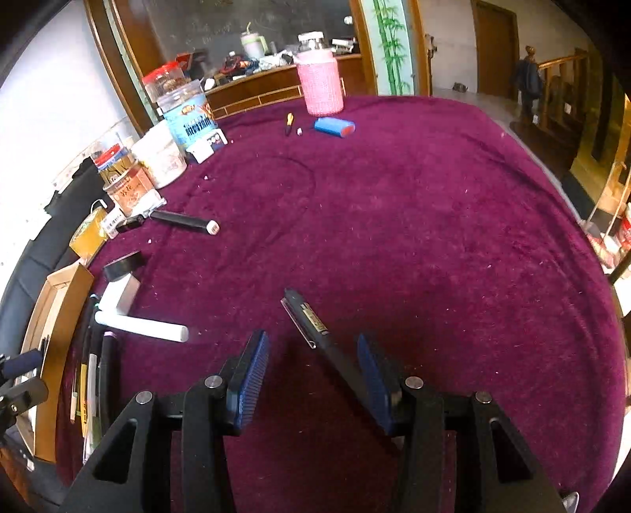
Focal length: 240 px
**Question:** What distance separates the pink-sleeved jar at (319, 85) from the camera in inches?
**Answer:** 14.2 inches

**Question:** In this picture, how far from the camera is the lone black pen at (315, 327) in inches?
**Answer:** 6.0 inches

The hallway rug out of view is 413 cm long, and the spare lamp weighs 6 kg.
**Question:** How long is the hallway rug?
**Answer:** 413 cm

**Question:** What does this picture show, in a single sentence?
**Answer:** A black gripper reaches toward a black pen on a purple cloth-covered table, with jars and stationery along the left edge.

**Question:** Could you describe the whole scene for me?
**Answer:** A table covered with a dark purple velvety cloth fills most of the view, with a black pen lying near the middle and two black gripper fingers with blue tips reaching in from the bottom. Jars, tubs, a white stick-like object and a cardboard tray of pens and markers are gathered along the left side. Behind the table are a cluttered wooden ledge, a doorway and a wooden railing.

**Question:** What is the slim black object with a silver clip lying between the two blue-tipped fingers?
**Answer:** A pen

